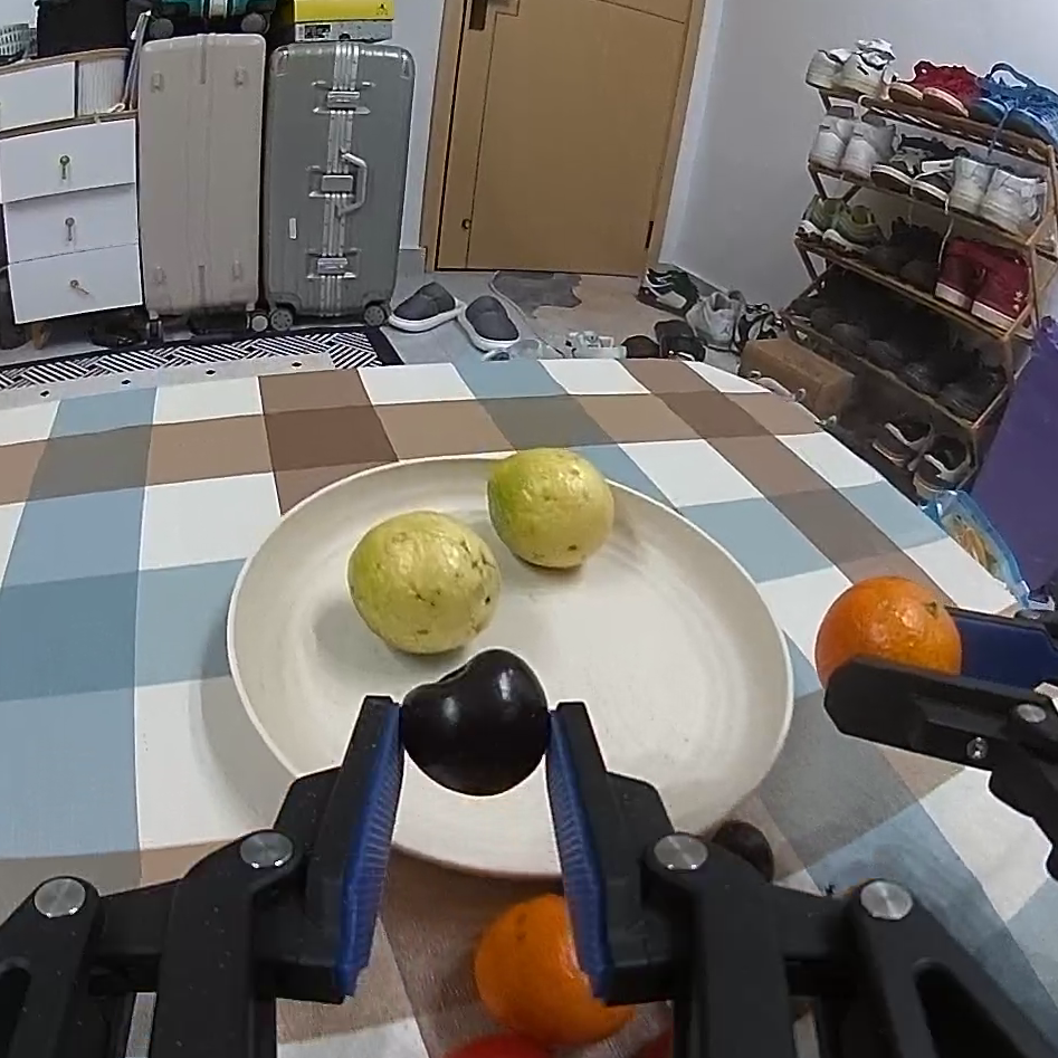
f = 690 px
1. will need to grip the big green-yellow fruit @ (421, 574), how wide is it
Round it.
6 cm.
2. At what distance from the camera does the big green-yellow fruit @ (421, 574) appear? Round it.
25 cm.
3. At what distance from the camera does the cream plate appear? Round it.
29 cm.
